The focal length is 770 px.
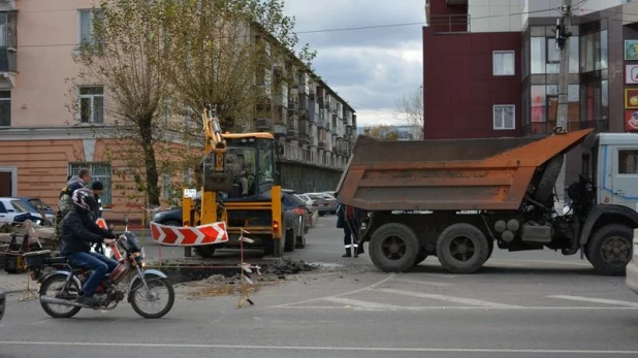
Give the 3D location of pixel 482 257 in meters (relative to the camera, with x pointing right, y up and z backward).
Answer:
(3.25, -1.56, -15.36)

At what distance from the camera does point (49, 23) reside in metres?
37.2

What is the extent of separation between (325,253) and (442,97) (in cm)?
2631

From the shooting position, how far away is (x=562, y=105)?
2428cm

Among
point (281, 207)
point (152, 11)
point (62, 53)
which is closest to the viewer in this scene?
point (281, 207)

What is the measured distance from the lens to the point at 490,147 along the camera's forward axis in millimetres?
15383

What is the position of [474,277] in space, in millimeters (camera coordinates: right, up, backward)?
(3056, -1929, -15211)

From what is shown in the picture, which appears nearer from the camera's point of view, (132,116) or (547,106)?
(132,116)

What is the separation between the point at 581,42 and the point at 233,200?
30.0 metres

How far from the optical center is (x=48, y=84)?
1468 inches

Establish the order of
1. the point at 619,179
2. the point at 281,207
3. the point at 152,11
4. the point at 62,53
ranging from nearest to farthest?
the point at 619,179, the point at 281,207, the point at 152,11, the point at 62,53

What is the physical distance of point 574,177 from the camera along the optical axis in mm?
19188

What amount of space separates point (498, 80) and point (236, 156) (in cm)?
2931

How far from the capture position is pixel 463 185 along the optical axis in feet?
50.1

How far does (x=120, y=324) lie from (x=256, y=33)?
71.5 ft

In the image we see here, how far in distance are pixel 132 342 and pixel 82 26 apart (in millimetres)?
31232

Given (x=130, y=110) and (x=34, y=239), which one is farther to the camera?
(x=130, y=110)

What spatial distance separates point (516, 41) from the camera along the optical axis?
4553 centimetres

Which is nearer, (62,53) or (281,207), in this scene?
(281,207)

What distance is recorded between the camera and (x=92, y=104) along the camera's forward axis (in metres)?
34.5

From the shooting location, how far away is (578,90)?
42.8 meters

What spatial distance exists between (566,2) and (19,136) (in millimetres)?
25982

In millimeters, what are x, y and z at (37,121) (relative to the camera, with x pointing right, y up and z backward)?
(-13575, 2790, -37312)
